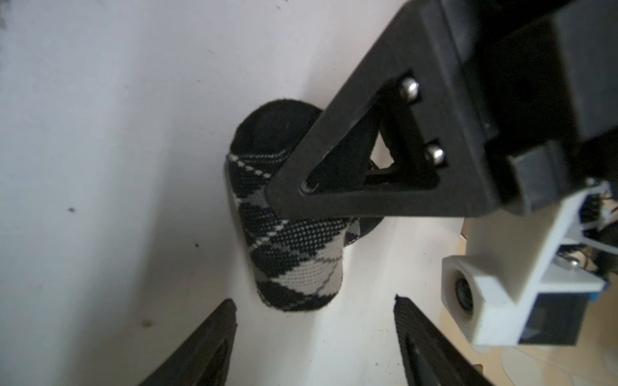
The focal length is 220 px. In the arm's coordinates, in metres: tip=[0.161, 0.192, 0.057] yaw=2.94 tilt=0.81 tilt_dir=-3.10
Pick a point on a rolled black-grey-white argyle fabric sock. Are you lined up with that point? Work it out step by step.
Rolled black-grey-white argyle fabric sock: at (294, 264)
Spot straight below the gripper: (307, 305)
Gap right in the picture ~ -0.003 m
Gap up in the picture ~ 0.020 m
Picture right, in the arm's axes = (cos(yaw), sin(yaw)) = (cos(2.94), sin(2.94)) = (-0.980, 0.200)
Picture up, in the arm's axes = (-sin(yaw), cos(yaw)) = (-0.200, -0.980)
Move = gap right * picture right + gap up * picture up = -0.003 * (-0.980, 0.200) + 0.020 * (-0.200, -0.980) = (-0.001, -0.020) m
Target = tip + move = (0.161, 0.192) + (-0.001, -0.020) = (0.160, 0.172) m
Length of the move = sqrt((-0.001)**2 + (-0.020)**2) = 0.02002 m
Lined up (within 0.02 m)? 0.02002 >= 0.02, so no
